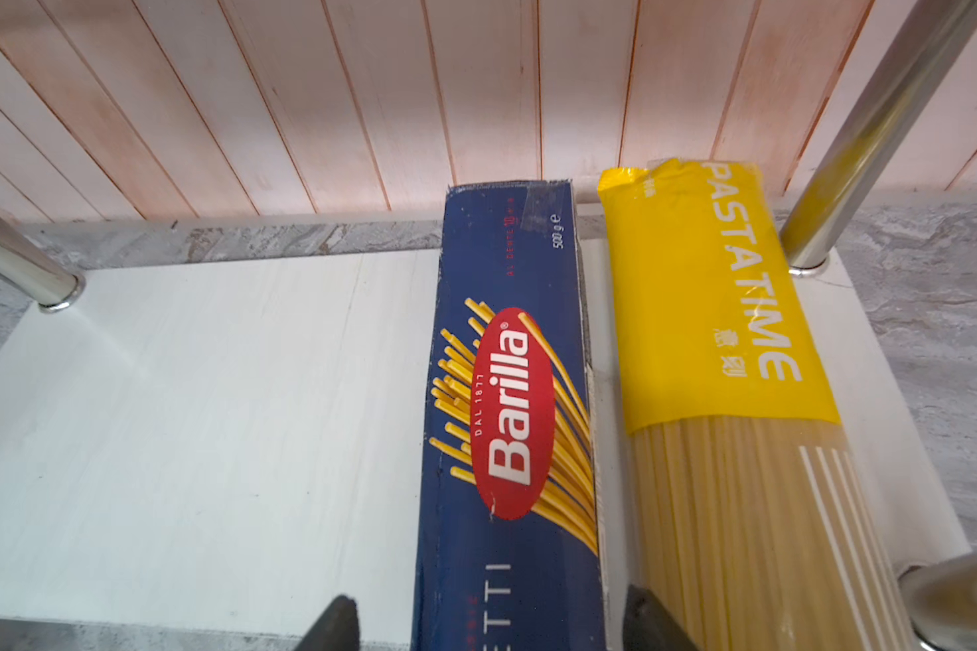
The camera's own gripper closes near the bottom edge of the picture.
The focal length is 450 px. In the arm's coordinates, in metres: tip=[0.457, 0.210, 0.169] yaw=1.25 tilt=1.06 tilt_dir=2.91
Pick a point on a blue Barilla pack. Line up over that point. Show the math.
Blue Barilla pack: at (512, 456)
Spot straight below the gripper: (516, 641)
Offset right in the image ~ 0.000 m
Offset up in the image ~ 0.055 m
Image right, in the arm's axes = (cos(yaw), sin(yaw)) = (cos(1.25), sin(1.25)) = (0.315, 0.949)
Image up, in the arm's axes = (-sin(yaw), cos(yaw)) = (-0.949, 0.315)
Move = offset right * image right + offset up * image up = 0.000 * (0.315, 0.949) + 0.055 * (-0.949, 0.315) = (-0.052, 0.017) m
New position = tip + move = (0.457, 0.210) + (-0.052, 0.017) = (0.405, 0.227) m
Length of the move = sqrt((-0.052)**2 + 0.017**2) = 0.055 m
Lined up to begin with (within 0.02 m)? 0.055 >= 0.02, so no
